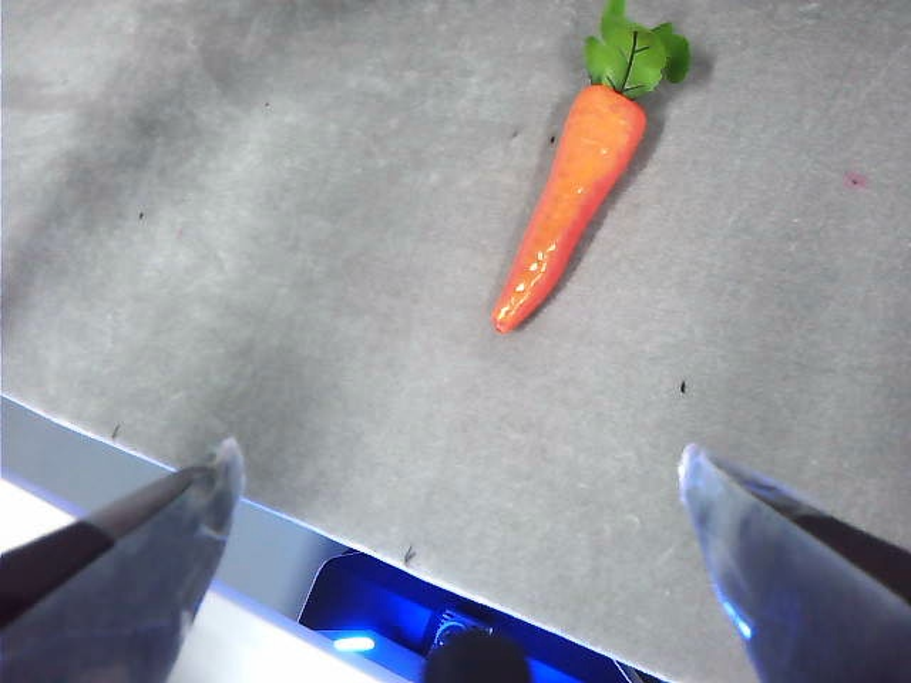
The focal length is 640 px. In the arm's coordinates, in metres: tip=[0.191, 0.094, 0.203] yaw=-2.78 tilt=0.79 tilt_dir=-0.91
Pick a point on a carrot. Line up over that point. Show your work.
Carrot: pixel (628, 60)
Spot straight below the gripper: (578, 540)
Gap right in the picture ≈ 0.044 m
Gap up in the picture ≈ 0.230 m
Picture right, in the arm's axes = (cos(yaw), sin(yaw)) = (cos(-2.78), sin(-2.78)) = (-0.935, -0.354)
Picture up, in the arm's axes = (-sin(yaw), cos(yaw)) = (0.354, -0.935)
Move = gap right × picture right + gap up × picture up = 0.044 × (-0.935, -0.354) + 0.230 × (0.354, -0.935) = (0.040, -0.231) m
Goal = tip + move = (0.191, 0.094) + (0.040, -0.231) = (0.231, -0.137) m
Distance to move = √(0.040² + (-0.231)²) = 0.234 m
Lined up already (within 0.02 m)? 0.234 ≥ 0.02, so no
